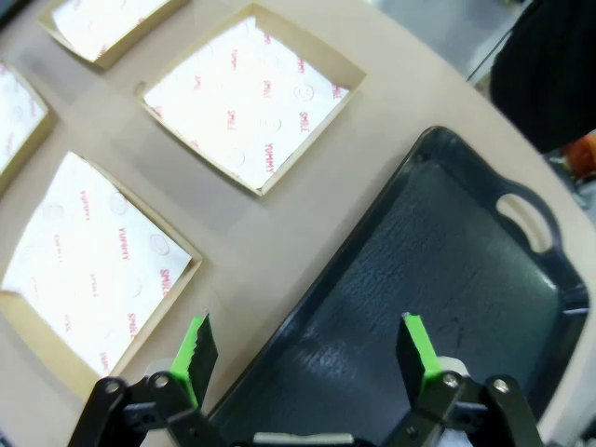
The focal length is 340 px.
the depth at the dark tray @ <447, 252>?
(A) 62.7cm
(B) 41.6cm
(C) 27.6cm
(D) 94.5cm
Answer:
C
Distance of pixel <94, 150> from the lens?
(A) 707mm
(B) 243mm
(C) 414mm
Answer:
B
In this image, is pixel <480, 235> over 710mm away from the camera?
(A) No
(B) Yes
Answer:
A
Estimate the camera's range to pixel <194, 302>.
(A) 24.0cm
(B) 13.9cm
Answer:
A
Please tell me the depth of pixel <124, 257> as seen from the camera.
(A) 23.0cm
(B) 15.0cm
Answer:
A
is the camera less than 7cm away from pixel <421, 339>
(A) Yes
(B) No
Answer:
B
